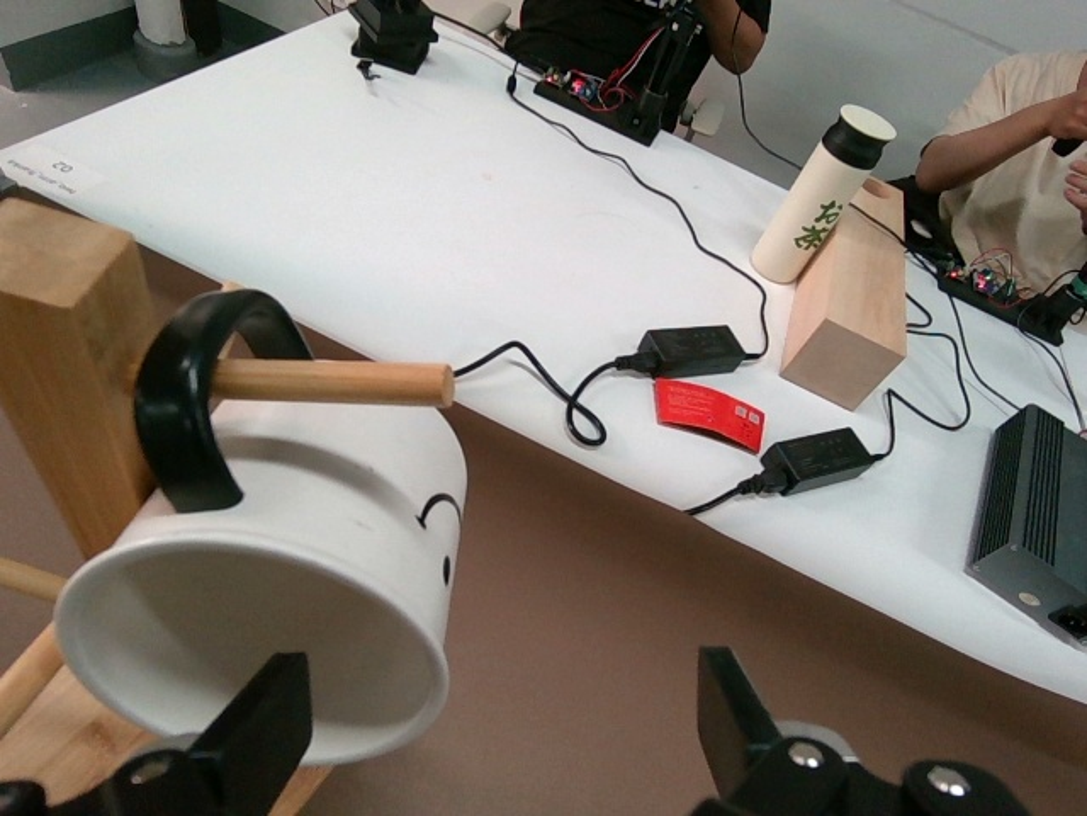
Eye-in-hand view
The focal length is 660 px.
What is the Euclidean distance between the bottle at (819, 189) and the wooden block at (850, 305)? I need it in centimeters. 16
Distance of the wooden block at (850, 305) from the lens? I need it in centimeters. 70
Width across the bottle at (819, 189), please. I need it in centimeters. 6
